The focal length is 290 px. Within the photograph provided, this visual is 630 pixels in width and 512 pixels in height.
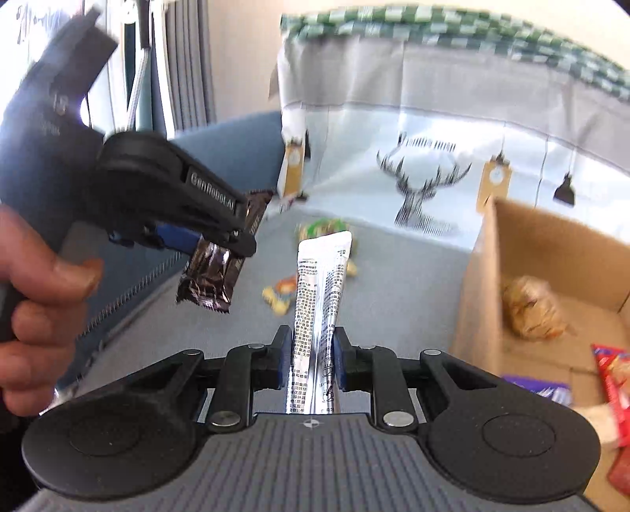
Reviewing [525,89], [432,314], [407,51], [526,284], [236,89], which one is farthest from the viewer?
[236,89]

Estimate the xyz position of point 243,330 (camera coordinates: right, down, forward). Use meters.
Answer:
(-0.073, 0.072, 0.310)

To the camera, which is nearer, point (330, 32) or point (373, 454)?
point (373, 454)

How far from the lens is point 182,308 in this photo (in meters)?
0.34

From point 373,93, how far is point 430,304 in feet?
1.48

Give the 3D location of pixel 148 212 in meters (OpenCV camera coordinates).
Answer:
(-0.076, -0.024, 0.122)

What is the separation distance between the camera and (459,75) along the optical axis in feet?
1.48

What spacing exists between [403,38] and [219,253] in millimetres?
585

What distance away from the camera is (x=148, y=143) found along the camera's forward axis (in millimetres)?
92

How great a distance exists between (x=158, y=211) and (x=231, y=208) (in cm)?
3.9

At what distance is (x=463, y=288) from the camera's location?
0.32m

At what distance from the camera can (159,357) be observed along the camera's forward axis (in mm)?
273

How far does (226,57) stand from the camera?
803mm

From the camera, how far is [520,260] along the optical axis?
0.31m

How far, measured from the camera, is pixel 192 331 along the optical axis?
306 mm

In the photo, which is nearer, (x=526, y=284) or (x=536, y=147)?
(x=526, y=284)

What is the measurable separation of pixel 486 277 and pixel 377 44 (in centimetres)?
56.5

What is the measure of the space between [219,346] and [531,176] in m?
0.60

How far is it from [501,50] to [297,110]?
46.1cm

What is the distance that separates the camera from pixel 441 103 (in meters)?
0.49

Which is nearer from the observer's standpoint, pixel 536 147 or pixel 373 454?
pixel 373 454

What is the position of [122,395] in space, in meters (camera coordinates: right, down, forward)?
(-0.045, 0.032, 0.055)

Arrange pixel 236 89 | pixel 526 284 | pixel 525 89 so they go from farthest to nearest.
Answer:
pixel 236 89 → pixel 525 89 → pixel 526 284
